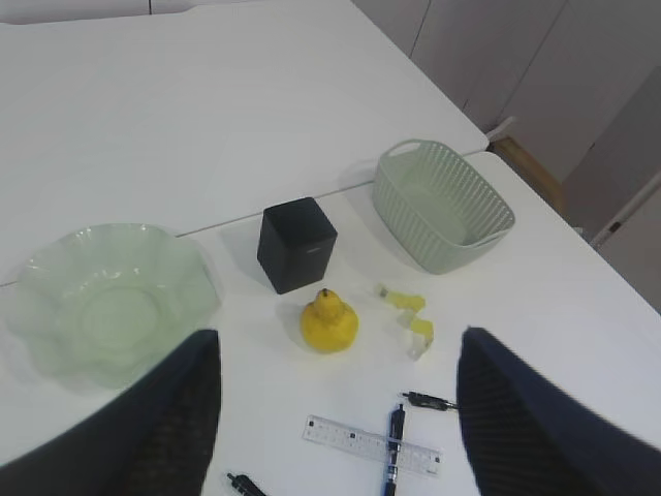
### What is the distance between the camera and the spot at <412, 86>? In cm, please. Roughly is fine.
111 centimetres

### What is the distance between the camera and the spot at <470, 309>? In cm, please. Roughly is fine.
75 centimetres

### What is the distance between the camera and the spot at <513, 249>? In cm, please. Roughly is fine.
85 centimetres

